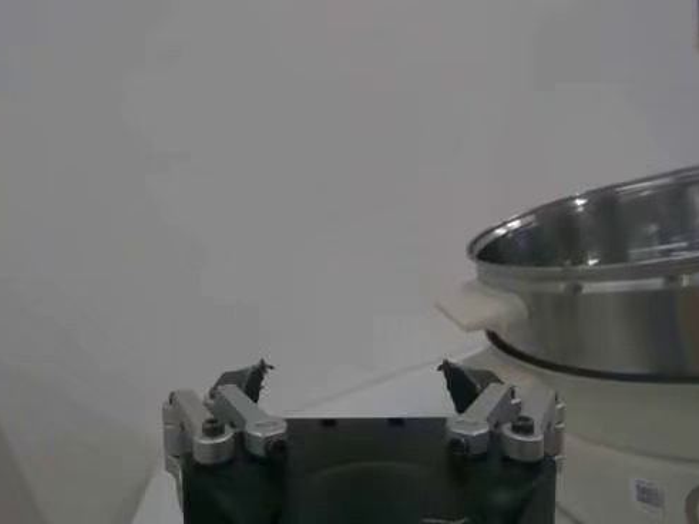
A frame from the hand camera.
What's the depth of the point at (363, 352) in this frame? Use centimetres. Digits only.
73.5
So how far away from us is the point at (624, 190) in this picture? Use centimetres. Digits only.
47.5
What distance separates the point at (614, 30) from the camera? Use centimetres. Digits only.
70.3
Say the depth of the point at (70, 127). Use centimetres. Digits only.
59.8
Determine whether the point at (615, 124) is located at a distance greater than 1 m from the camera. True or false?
false
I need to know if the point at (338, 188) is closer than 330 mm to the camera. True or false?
false
